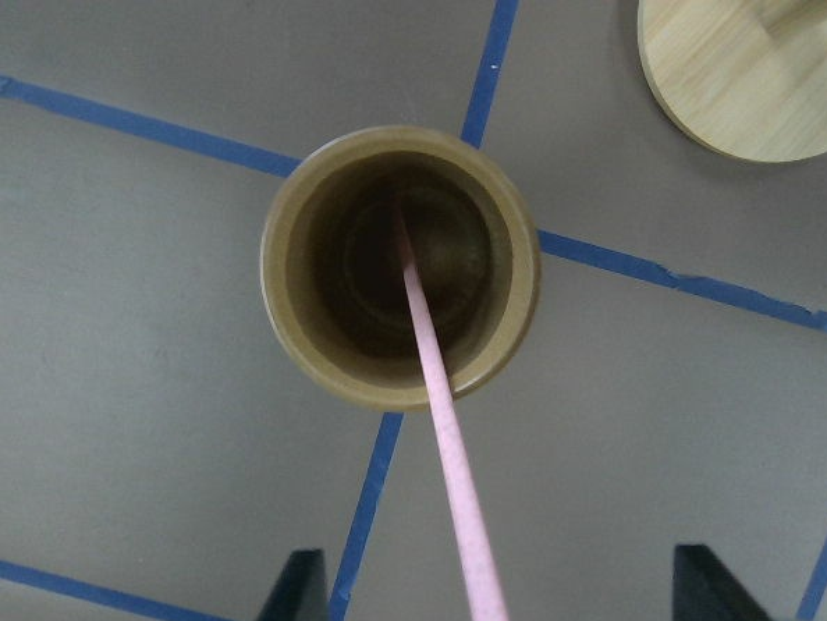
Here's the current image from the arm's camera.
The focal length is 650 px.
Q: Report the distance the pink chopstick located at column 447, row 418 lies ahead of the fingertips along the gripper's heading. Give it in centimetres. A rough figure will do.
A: 2
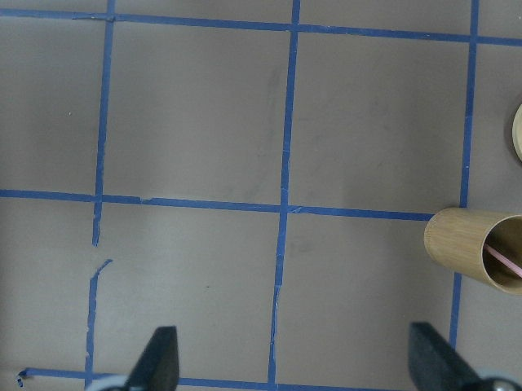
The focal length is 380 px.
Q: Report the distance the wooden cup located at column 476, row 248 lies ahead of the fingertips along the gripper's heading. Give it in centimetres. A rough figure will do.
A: 22
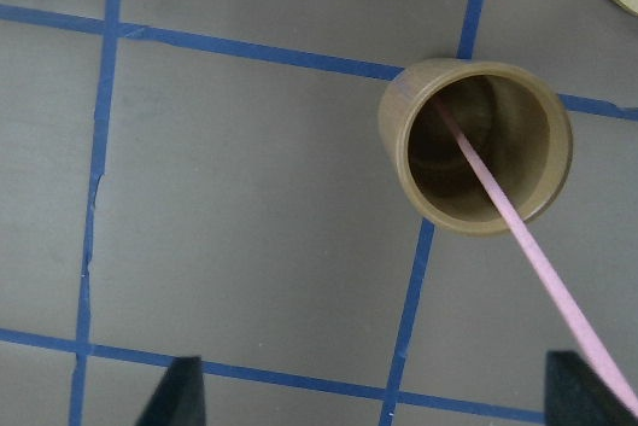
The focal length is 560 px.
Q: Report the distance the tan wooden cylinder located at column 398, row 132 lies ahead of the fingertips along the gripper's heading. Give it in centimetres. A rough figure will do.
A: 11
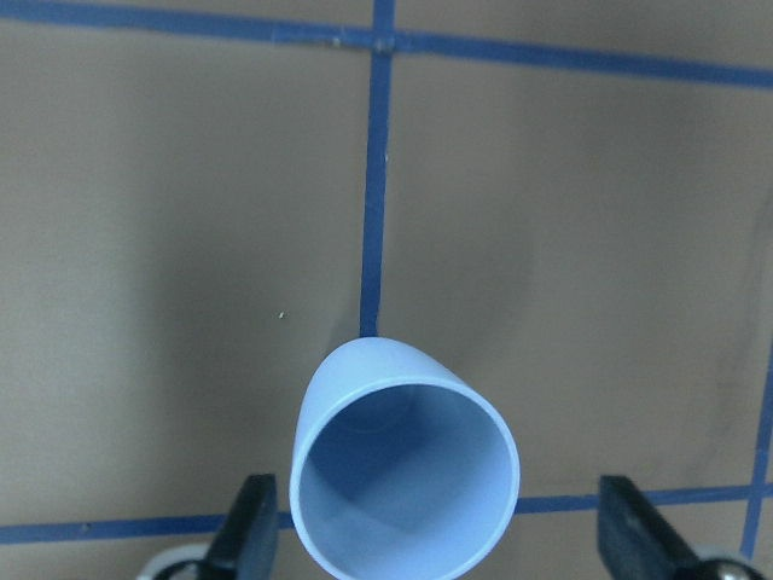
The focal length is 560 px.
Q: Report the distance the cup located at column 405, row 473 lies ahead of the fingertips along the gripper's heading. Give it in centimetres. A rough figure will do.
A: 10
